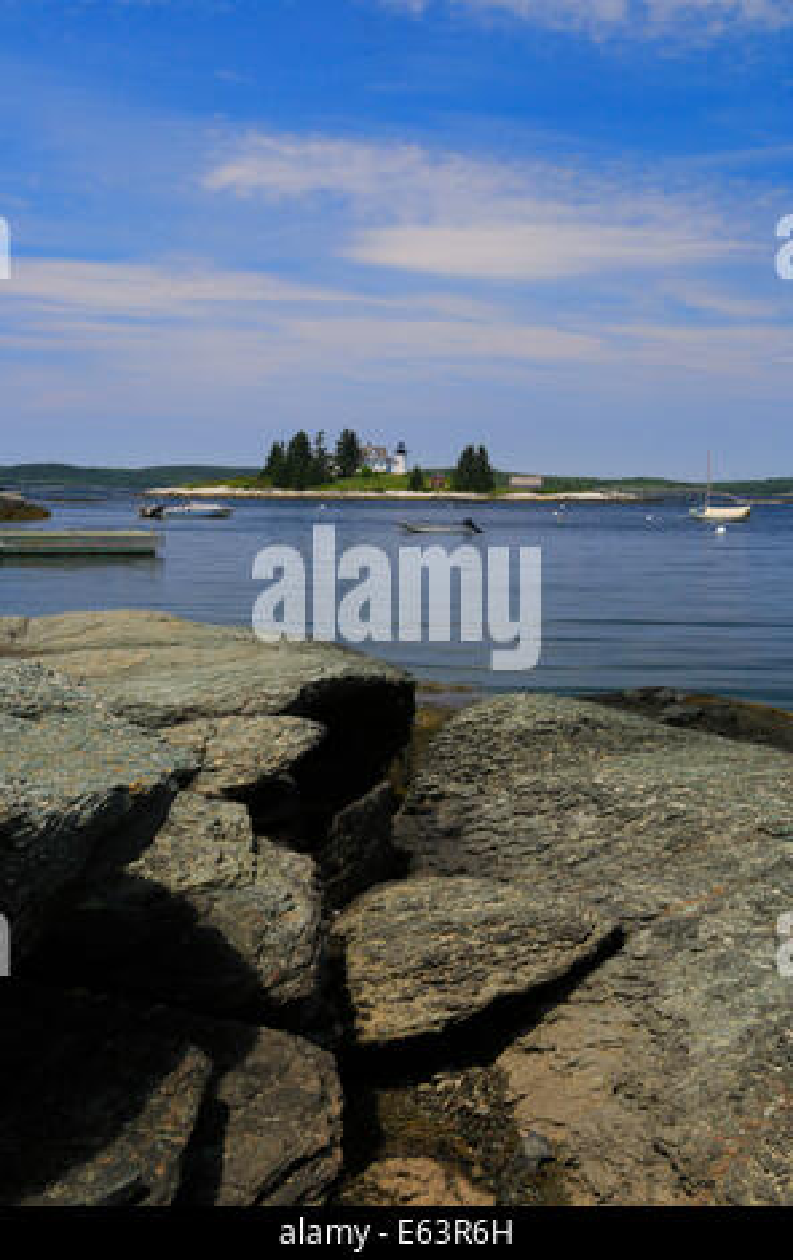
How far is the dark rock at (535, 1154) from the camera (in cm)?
569.1
